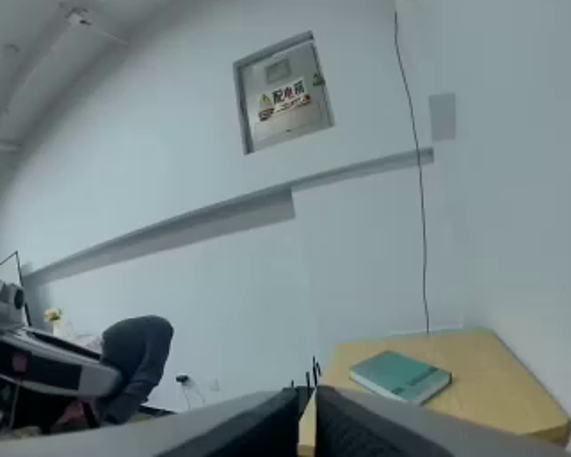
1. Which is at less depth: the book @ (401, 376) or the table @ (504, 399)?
Closer: the table
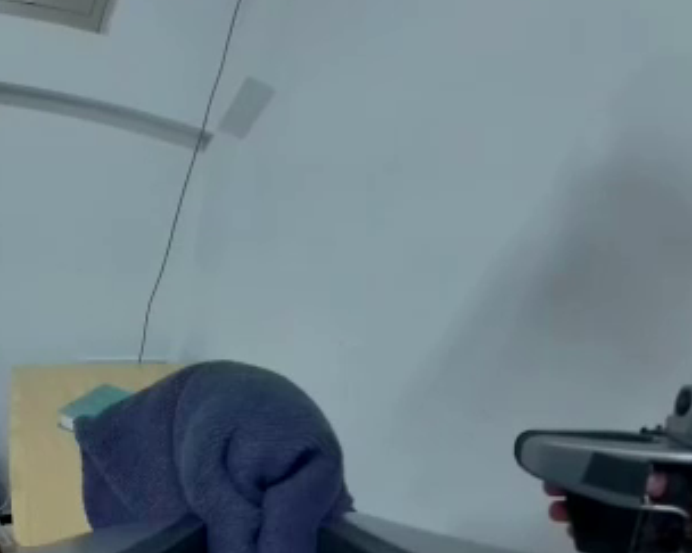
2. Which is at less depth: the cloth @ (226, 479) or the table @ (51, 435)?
Closer: the cloth
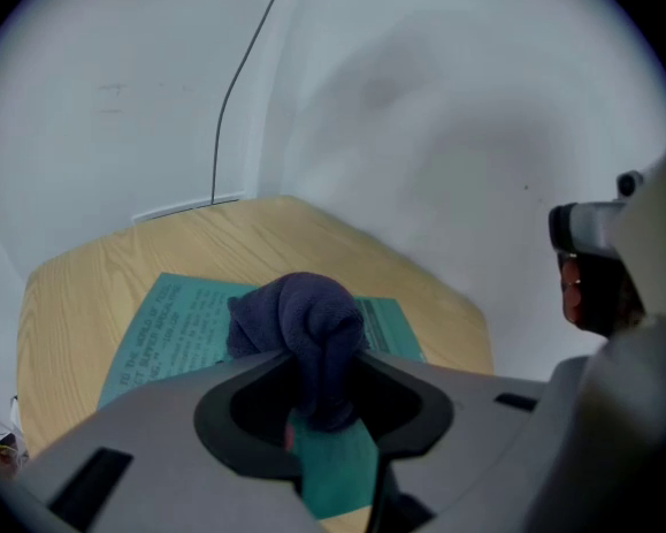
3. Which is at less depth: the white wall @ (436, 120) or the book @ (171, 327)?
Closer: the book
